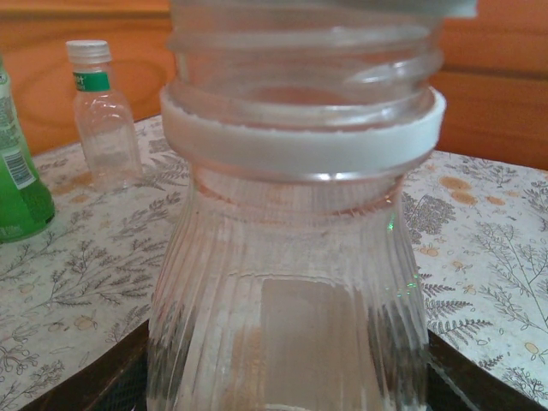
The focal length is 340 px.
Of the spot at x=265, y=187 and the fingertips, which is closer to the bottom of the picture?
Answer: The fingertips are closer to the bottom edge than the spot at x=265, y=187.
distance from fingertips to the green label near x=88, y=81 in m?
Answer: Approximately 0.357 metres.
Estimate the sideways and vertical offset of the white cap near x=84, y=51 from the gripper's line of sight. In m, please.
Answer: 0.197 metres to the left and 0.062 metres up.
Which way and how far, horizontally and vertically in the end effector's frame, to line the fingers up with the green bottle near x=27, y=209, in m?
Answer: It's 0.234 metres to the left and 0.069 metres down.
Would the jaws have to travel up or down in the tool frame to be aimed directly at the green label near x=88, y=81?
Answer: To aim directly at the green label near x=88, y=81, the end effector must shift, in its own frame, up.
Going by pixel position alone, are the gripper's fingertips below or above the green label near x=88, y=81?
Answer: The gripper's fingertips appear below the green label near x=88, y=81 in the camera image.
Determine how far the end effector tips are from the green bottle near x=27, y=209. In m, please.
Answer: Around 0.316 metres, I'd say.
